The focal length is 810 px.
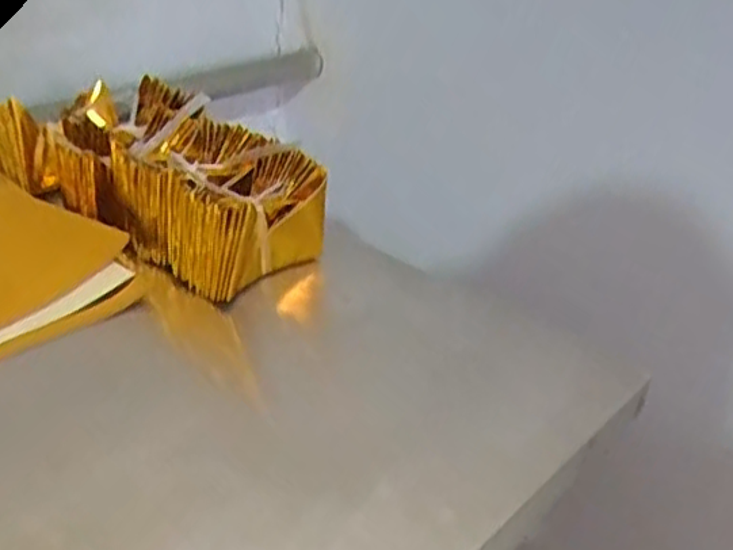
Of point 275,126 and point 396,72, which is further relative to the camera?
point 275,126

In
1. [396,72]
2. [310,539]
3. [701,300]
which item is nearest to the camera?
[310,539]

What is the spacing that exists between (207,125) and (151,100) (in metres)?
0.090

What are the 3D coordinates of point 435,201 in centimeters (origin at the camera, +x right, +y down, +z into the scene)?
(8.5, -9.1, 99.1)

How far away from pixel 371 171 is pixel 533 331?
518 millimetres

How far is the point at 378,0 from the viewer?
0.796m

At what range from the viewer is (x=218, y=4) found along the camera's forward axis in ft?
3.274

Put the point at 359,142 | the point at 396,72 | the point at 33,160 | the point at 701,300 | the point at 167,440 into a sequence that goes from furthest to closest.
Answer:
1. the point at 359,142
2. the point at 396,72
3. the point at 701,300
4. the point at 33,160
5. the point at 167,440

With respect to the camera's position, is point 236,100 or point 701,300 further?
point 236,100

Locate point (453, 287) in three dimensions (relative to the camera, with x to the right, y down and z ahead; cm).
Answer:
(6.2, 0.9, 57.8)

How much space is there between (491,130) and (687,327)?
271 mm

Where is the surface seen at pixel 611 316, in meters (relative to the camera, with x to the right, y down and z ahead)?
(0.259, 0.044, 0.846)

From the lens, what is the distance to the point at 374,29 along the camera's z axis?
2.714 feet

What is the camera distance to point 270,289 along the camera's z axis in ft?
1.897

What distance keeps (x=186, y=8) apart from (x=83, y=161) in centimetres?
53.4

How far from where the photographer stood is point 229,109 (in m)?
1.048

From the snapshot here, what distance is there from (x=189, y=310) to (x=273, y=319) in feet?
0.208

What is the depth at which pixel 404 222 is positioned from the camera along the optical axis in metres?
1.057

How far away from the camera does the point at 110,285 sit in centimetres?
55.3

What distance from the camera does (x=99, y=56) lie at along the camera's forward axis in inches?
31.29

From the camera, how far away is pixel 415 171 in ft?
3.152

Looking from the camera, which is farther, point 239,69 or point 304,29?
point 239,69

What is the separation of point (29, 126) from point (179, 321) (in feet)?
0.691
